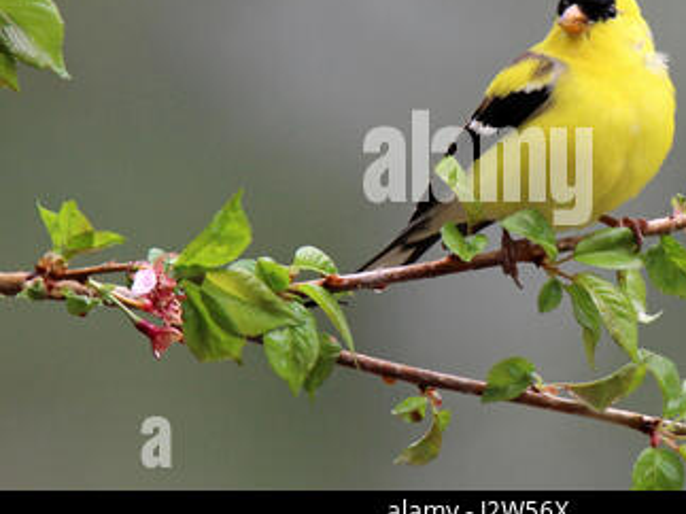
Estimate the distance between the camera and the brown branch at (627, 419). I need it in inches. Answer: 15.7 in
Estimate the distance between the camera and the yellow bird. I need it in inches. Answer: 19.4 in
Estimate the distance between the camera and pixel (198, 294). I need it in inches. Answer: 14.5 in
